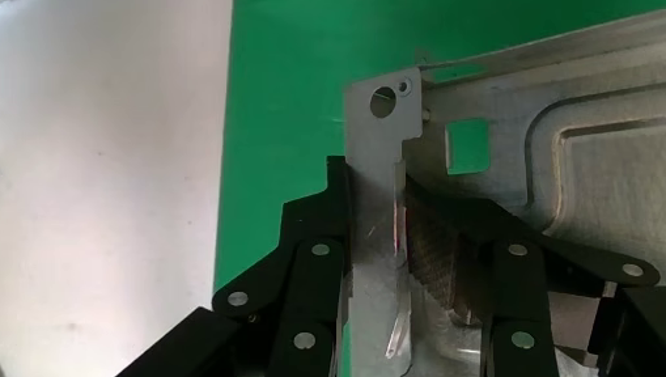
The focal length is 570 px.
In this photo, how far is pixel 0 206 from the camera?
0.419 m

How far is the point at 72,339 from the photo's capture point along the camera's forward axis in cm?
37.5

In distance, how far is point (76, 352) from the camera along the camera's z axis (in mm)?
372

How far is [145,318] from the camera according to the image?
354 millimetres
